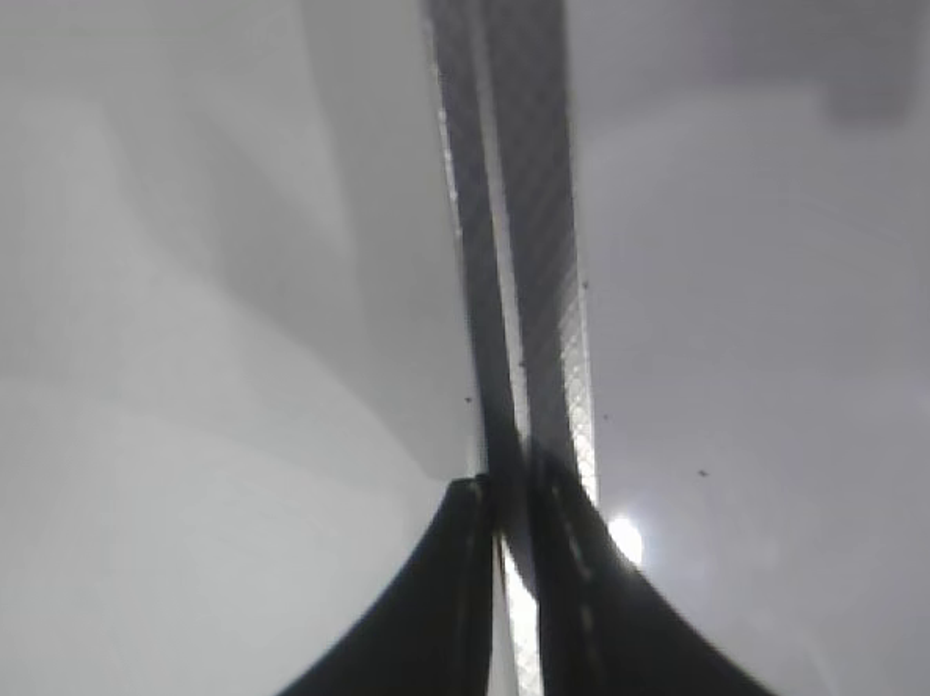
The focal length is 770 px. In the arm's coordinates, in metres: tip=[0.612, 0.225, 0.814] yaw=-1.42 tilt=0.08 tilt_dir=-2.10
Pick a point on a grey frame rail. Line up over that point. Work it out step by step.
Grey frame rail: pixel (526, 220)
Spot straight below the gripper: (512, 495)
Gap right in the picture ≈ 0.001 m
Gap up in the picture ≈ 0.049 m
Picture right, in the arm's axes = (cos(yaw), sin(yaw)) = (cos(-1.42), sin(-1.42)) = (0.150, -0.989)
Picture up, in the arm's axes = (-sin(yaw), cos(yaw)) = (0.989, 0.150)
Move = gap right × picture right + gap up × picture up = 0.001 × (0.150, -0.989) + 0.049 × (0.989, 0.150) = (0.049, 0.006) m
New position = tip + move = (0.612, 0.225) + (0.049, 0.006) = (0.661, 0.231) m
Distance to move = √(0.049² + 0.006²) = 0.049 m
Already lined up (within 0.02 m)? 0.049 ≥ 0.02, so no
